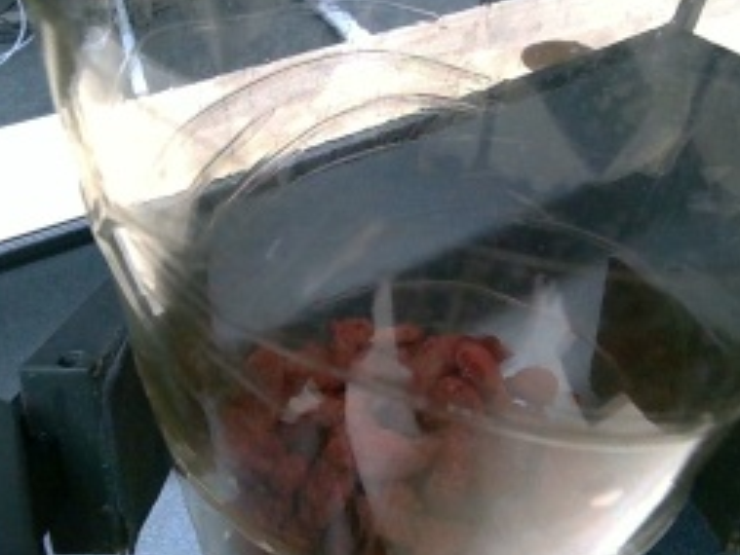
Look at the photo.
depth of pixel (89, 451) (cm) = 7.2
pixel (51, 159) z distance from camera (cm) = 28.0
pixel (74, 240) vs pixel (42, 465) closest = pixel (42, 465)
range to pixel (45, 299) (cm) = 20.4
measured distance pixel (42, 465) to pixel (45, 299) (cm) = 15.1
